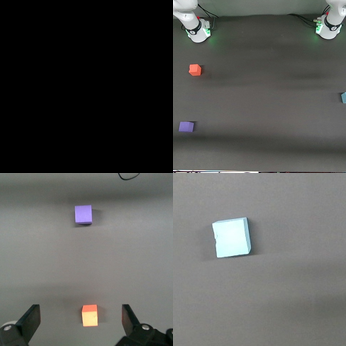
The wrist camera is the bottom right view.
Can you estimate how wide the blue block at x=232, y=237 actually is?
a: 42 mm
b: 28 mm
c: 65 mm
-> c
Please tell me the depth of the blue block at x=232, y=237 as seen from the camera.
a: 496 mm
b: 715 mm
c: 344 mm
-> a
